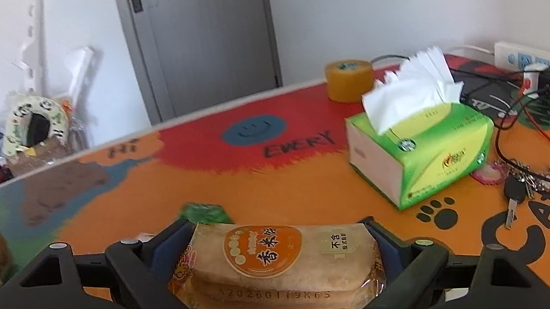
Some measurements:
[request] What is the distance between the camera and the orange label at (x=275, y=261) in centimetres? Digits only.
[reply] 10.5
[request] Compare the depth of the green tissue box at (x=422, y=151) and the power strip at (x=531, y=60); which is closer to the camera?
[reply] green tissue box
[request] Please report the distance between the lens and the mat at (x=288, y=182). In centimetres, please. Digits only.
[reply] 36.0
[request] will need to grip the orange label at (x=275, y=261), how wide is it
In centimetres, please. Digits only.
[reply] 2.6
